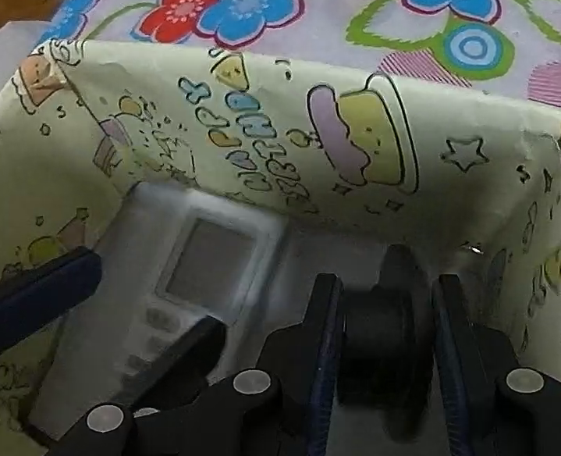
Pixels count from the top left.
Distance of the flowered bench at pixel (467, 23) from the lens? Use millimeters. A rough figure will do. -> roughly 251 millimetres
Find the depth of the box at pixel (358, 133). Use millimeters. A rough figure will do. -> roughly 135 millimetres
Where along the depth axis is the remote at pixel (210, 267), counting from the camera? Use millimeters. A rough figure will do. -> roughly 196 millimetres
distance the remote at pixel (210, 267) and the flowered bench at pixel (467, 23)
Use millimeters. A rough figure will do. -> roughly 202 millimetres
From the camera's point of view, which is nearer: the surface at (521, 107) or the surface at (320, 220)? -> the surface at (521, 107)
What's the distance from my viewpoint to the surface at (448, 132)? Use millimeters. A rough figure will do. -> roughly 122 millimetres
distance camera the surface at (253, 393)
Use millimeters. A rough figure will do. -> roughly 81 millimetres
